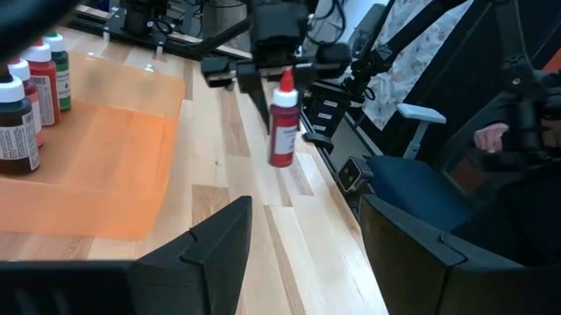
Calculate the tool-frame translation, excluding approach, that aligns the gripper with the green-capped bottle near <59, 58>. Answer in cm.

27.5 centimeters to the left / 5.6 centimeters up

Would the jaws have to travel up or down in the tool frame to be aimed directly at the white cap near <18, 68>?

up

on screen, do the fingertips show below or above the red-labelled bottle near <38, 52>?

below

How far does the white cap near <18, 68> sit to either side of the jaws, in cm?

25.1 centimeters to the left

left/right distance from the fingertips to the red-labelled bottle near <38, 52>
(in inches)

10.5 inches to the left

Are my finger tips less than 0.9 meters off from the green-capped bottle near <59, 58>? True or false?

true

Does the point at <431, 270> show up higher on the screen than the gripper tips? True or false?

false

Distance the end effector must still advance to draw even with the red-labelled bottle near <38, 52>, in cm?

21.8 centimeters

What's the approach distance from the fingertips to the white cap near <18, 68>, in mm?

171 millimeters

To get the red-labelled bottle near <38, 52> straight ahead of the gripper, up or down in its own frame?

up

